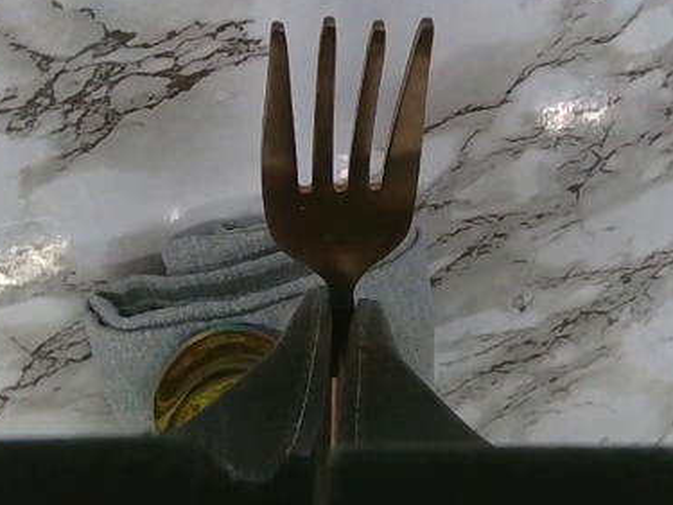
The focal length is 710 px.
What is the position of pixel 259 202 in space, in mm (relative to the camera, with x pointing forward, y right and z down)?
(201, -22, -14)

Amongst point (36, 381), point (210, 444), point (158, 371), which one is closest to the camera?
point (210, 444)

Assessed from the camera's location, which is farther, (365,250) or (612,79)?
(612,79)

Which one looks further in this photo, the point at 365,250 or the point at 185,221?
the point at 185,221

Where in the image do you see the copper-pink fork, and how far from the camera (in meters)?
(341, 220), 0.125 meters

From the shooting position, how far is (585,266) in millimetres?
235

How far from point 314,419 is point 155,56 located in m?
0.124

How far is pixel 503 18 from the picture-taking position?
19.4 cm

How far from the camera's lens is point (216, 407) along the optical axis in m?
0.090

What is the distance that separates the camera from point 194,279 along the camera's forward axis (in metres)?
0.188

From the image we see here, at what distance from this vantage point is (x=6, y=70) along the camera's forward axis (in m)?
0.173

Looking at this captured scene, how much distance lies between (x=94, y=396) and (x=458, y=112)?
0.136 meters

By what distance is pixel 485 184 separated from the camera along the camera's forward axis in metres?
0.214

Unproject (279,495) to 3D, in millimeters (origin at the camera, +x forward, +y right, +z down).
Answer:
(50, -4, 17)

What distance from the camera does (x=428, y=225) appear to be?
216 mm

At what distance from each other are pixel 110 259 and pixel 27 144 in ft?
0.122

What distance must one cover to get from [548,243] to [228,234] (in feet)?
0.347

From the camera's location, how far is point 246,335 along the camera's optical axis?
17.6 centimetres
